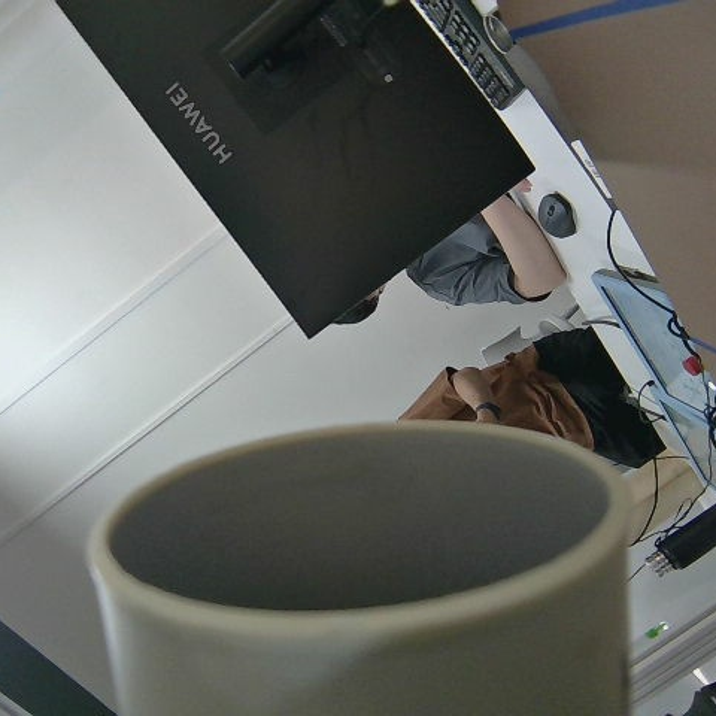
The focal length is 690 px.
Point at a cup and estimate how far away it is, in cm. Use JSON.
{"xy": [425, 567], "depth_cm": 14.9}
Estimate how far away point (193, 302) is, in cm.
264.2
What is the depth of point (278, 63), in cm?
76.9
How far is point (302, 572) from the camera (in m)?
0.153
